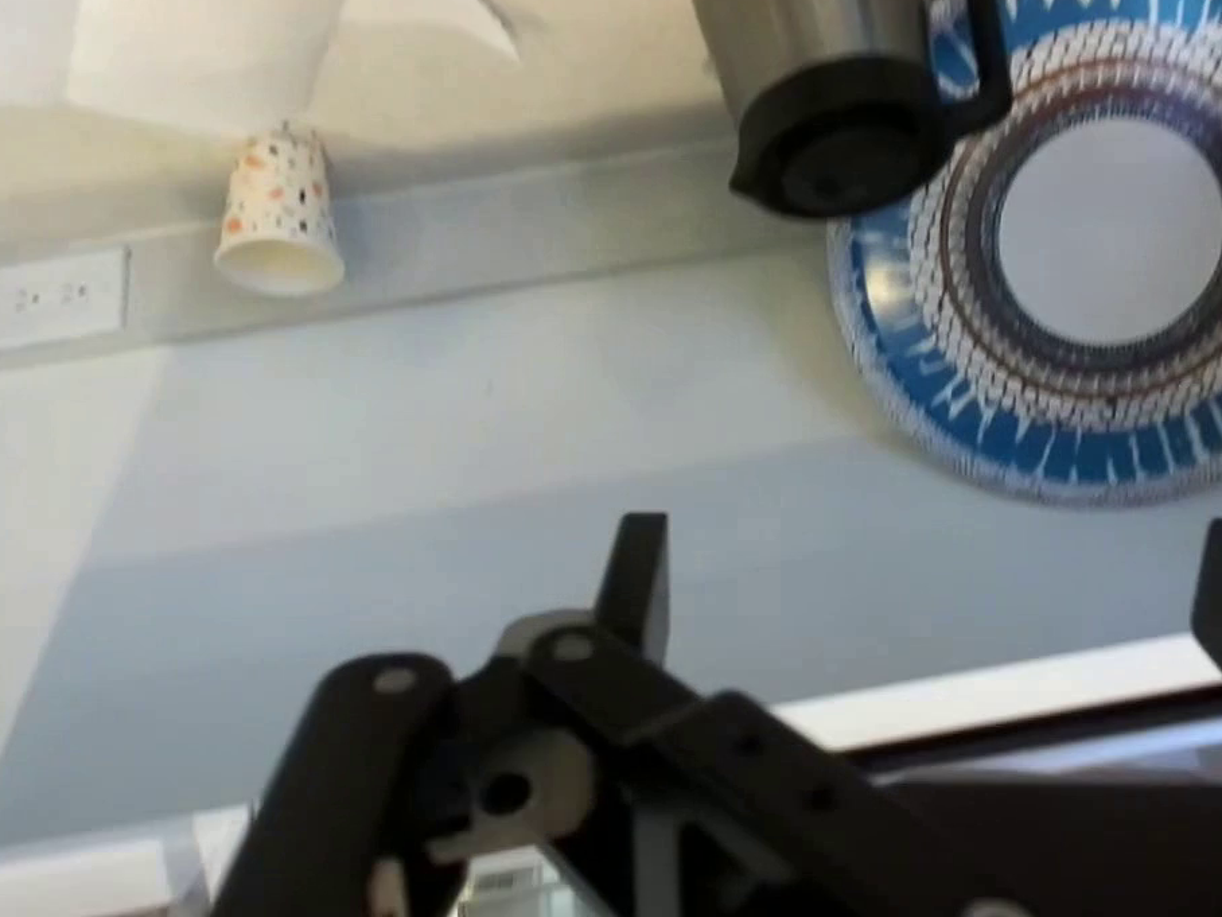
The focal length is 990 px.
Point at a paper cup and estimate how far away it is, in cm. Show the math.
Position in the image: (280, 259)
Endpoints: (257, 137), (285, 295)
Apparent span = sqrt((285 - 257)^2 + (295 - 137)^2) = 160 px
Physical span ≈ 12.9 cm
Distance from the camera = focal length * physical span / apparent span = 990 * 12.9 / 160 = 79.8 cm
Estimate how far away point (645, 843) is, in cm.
9.8
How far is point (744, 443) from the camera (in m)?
0.813
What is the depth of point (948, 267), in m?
0.757
